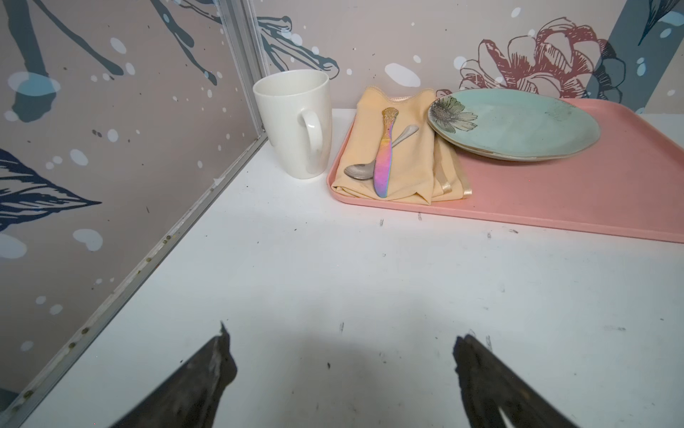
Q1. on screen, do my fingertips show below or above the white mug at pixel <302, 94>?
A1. below

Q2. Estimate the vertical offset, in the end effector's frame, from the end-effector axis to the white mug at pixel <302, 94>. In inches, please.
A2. up by 3.0 in

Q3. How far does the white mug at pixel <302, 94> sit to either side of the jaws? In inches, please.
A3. left by 1.4 in

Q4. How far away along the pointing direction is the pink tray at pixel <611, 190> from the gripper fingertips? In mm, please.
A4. 163 mm

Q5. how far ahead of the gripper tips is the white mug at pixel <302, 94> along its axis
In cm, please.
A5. 18.7 cm

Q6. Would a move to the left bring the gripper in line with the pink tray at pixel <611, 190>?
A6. no

